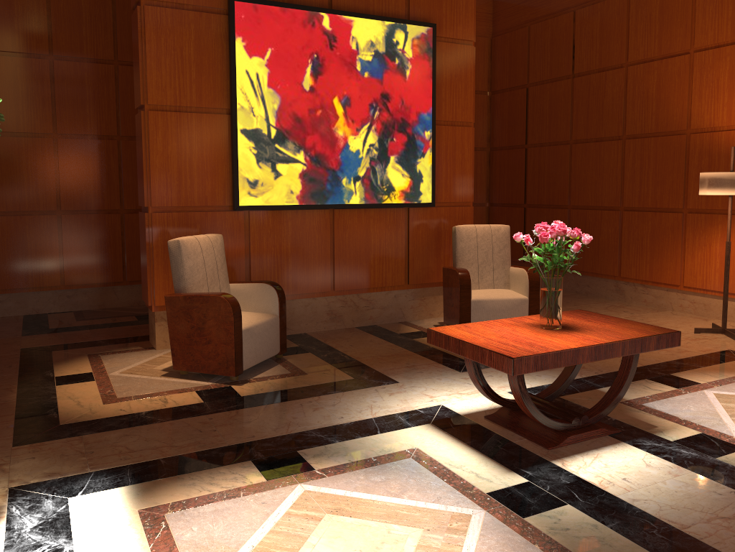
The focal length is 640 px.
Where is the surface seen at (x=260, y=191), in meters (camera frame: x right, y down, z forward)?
(-0.90, -0.50, 5.40)

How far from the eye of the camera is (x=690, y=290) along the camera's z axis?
21.5 ft

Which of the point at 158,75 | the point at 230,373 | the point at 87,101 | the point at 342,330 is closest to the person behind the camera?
the point at 230,373

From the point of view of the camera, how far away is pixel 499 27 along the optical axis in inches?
355

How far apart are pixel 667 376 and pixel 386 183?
9.40 ft

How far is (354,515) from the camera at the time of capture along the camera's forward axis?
2555 mm

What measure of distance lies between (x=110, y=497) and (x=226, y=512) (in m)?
0.54

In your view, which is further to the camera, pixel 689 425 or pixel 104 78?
pixel 104 78

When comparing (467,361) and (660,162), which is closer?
(467,361)

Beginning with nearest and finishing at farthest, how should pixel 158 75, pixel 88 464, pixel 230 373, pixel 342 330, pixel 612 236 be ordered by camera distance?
pixel 88 464, pixel 230 373, pixel 158 75, pixel 342 330, pixel 612 236

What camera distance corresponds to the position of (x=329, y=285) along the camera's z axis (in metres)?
5.84

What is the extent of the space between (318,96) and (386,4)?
45.0 inches

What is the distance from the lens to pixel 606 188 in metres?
7.41

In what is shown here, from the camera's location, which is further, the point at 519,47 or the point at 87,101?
the point at 519,47

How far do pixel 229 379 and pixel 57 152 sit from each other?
3791 mm

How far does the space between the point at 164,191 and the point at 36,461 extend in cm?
250

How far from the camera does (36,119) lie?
655cm

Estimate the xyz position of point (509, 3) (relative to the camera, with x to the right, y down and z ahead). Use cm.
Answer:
(196, -342, 880)

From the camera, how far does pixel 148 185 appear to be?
16.6ft

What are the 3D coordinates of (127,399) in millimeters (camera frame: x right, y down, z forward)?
(-1500, 932, 3973)

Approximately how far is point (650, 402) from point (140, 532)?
299 cm

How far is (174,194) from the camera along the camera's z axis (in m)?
5.13

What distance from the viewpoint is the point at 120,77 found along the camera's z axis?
689 centimetres
